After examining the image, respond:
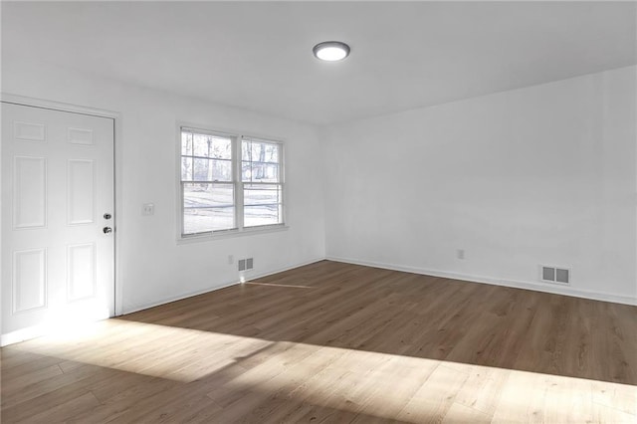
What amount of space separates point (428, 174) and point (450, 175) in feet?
1.08

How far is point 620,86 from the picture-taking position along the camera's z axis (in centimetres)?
365

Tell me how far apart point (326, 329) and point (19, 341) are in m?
2.76

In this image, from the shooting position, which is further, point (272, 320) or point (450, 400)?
point (272, 320)

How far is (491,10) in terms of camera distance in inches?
94.1

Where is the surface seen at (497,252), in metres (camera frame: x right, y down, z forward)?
(2.45, 0.55, 4.54)

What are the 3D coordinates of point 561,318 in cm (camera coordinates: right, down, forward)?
(245, 107, 333)

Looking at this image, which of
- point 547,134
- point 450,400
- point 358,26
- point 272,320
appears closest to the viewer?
point 450,400

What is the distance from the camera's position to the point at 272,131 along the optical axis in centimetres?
538

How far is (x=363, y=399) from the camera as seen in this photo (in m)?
2.08

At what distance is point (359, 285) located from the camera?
15.3ft

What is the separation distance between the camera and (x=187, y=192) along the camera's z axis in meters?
4.33

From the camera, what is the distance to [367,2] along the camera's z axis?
226 centimetres

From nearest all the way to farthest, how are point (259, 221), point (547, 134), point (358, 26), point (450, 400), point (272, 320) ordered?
point (450, 400)
point (358, 26)
point (272, 320)
point (547, 134)
point (259, 221)

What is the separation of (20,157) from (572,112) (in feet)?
19.1

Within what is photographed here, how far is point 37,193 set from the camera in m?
3.07

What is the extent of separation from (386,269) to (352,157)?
6.72 feet

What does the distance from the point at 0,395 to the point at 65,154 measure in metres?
2.10

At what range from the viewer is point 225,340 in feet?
9.67

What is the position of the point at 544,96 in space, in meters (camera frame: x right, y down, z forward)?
(2.80, -1.43, 4.09)

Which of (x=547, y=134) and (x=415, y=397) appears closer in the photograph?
(x=415, y=397)

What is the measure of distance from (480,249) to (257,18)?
13.2ft

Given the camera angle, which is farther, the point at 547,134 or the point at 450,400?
the point at 547,134
